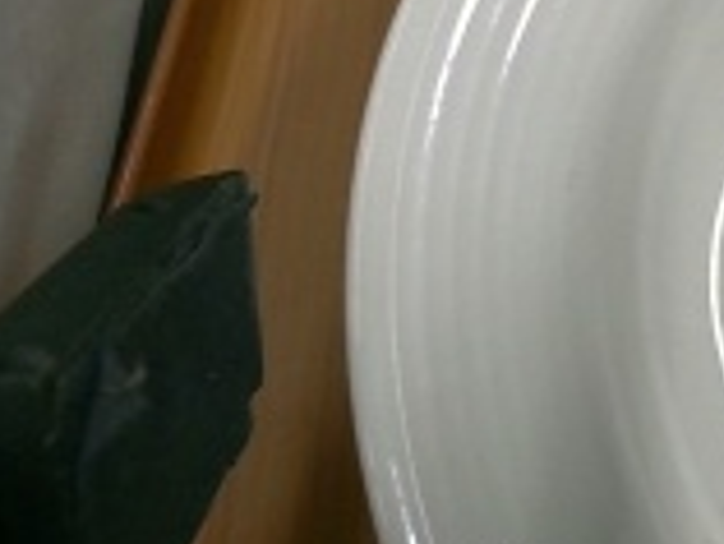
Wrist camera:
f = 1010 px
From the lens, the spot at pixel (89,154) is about 14.9 cm away.
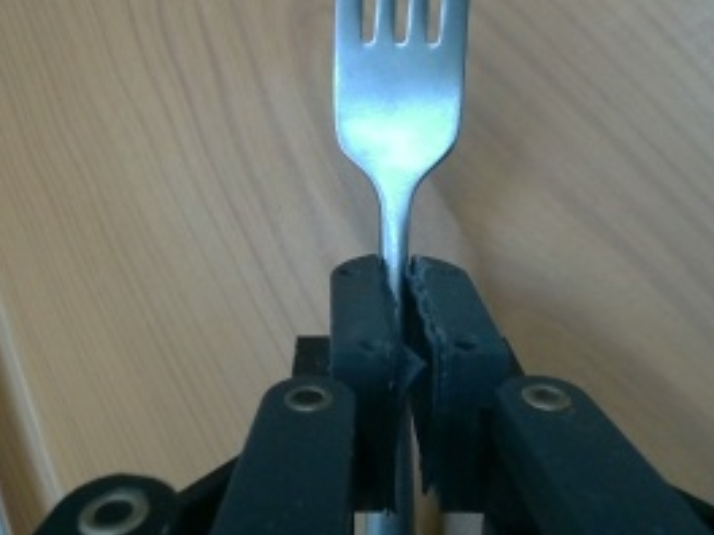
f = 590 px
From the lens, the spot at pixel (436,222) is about 13.0 cm away.
